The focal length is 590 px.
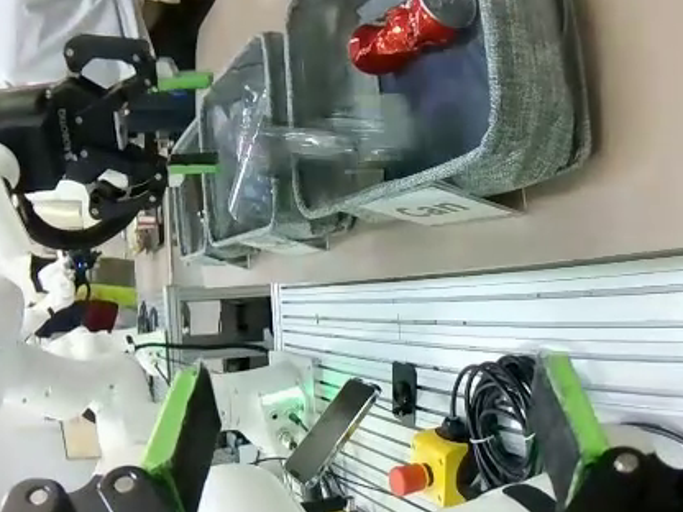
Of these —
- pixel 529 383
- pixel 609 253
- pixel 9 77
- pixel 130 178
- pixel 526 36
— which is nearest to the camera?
pixel 526 36

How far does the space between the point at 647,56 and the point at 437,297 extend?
480 millimetres

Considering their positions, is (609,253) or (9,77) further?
(9,77)

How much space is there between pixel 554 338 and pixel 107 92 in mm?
461

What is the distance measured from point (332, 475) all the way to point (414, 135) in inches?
28.53

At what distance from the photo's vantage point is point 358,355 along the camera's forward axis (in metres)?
0.94

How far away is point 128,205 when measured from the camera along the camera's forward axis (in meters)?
0.43

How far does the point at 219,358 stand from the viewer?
255.2 centimetres

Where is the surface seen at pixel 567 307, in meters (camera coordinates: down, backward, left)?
(0.052, -0.546, -0.218)

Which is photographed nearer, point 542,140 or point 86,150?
point 542,140

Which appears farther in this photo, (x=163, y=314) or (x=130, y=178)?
(x=163, y=314)

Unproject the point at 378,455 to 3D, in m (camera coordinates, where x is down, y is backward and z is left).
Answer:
(0.309, -0.883, -0.056)

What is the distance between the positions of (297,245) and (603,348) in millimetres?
366

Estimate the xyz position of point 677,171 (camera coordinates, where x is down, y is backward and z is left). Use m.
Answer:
(-0.045, -0.293, -0.188)

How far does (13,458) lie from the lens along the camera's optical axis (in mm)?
4313

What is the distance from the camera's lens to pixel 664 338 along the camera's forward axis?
442mm

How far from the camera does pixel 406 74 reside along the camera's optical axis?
1.697 ft

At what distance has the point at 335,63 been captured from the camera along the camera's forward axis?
58.2 centimetres

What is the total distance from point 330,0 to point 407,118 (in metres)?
0.15

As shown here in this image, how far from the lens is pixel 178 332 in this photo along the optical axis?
2575mm

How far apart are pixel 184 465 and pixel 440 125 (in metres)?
0.41

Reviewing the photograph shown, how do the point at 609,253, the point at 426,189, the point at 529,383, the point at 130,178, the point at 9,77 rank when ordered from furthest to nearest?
1. the point at 9,77
2. the point at 529,383
3. the point at 130,178
4. the point at 426,189
5. the point at 609,253

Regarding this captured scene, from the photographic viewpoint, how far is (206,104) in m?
0.84
